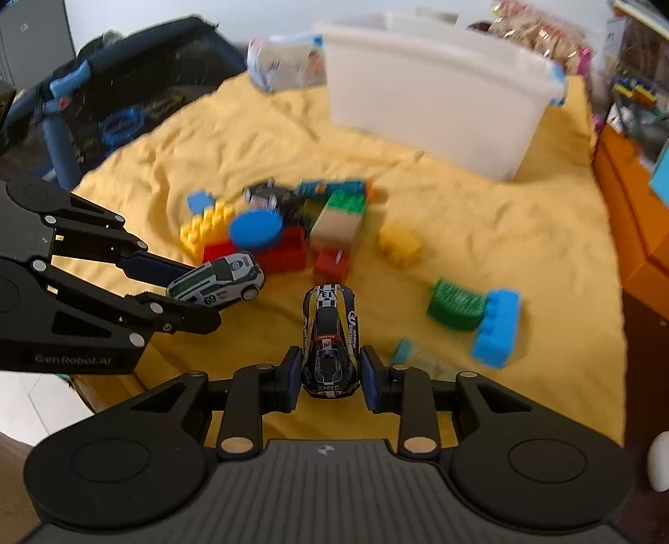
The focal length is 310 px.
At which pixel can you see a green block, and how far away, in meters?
(456, 304), 0.189 meters

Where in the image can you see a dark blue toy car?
[330, 339]

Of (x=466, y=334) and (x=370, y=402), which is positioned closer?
(x=370, y=402)

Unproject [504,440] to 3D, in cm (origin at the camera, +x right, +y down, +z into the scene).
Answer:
(3.7, 3.4, 5.3)

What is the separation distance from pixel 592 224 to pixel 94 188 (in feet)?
1.934

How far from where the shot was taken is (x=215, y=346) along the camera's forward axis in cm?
19.0

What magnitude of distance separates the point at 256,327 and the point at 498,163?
0.943 feet

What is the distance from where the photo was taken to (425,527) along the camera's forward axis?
36 millimetres

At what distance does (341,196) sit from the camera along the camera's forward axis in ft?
0.819

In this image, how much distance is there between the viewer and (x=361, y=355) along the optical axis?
13.1 centimetres

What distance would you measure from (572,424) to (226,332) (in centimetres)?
19.3

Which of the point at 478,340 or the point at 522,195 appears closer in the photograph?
the point at 478,340

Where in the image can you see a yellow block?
[399,245]

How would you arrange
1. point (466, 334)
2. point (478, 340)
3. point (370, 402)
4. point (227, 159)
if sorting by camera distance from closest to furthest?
point (370, 402), point (478, 340), point (466, 334), point (227, 159)

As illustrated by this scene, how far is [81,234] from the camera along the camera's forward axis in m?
0.128

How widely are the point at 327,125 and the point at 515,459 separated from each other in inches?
15.81

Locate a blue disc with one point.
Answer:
(255, 228)

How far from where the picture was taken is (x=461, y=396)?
8.1cm

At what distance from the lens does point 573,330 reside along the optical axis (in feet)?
0.619

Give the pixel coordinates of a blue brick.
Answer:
[498,329]

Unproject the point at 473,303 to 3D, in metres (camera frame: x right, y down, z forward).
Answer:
(0.092, 0.014, 0.188)

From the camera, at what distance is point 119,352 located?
0.099 meters
